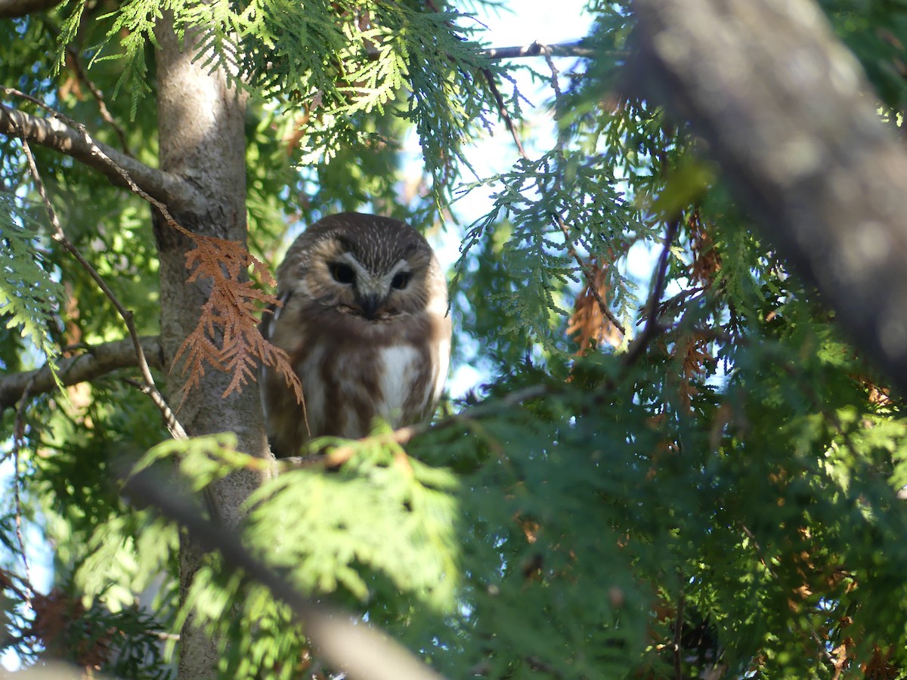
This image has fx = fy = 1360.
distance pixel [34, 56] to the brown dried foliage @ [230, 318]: 35.5 cm
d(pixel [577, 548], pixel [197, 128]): 40.6 cm
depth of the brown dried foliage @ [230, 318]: 74.3 cm
